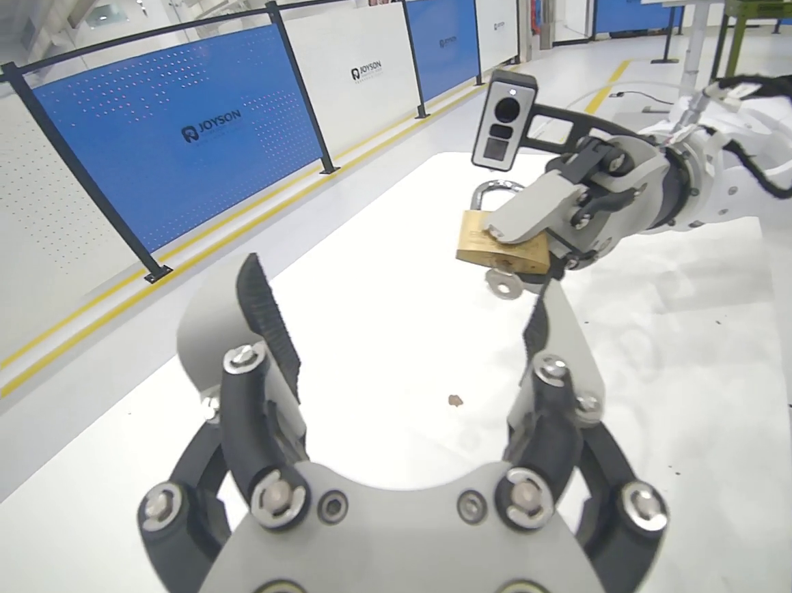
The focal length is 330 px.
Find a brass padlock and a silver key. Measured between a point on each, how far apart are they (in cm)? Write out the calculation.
Brass padlock: at (502, 246), depth: about 15.9 cm
Silver key: at (506, 283), depth: about 16.0 cm
Gap across the image: about 1.8 cm
Depth gap = 16.0 - 15.9 = 0.1 cm
Straight-line distance = sqrt(gap across the image^2 + depth gap^2) = sqrt(1.8^2 + 0.1^2) = 1.8 cm
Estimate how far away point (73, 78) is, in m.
1.33
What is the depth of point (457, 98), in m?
3.83
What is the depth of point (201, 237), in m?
2.08
